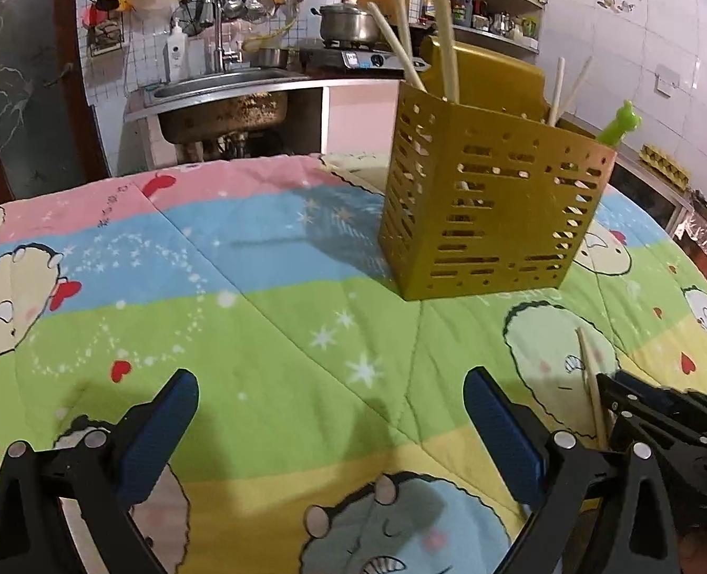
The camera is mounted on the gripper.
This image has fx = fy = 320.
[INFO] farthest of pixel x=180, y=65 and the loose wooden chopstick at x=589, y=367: pixel x=180, y=65
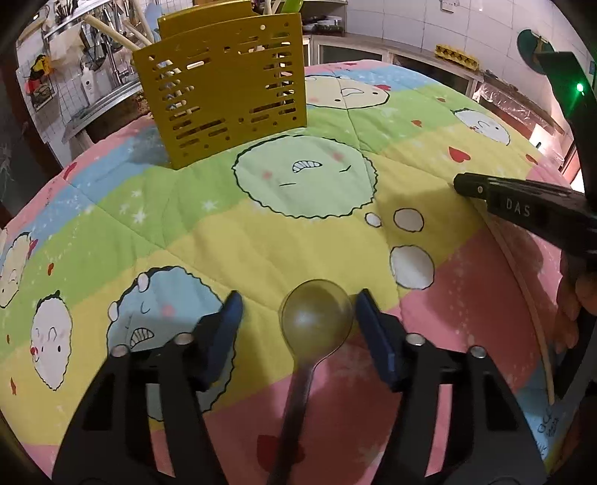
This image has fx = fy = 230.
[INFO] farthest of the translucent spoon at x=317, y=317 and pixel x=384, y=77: pixel x=384, y=77
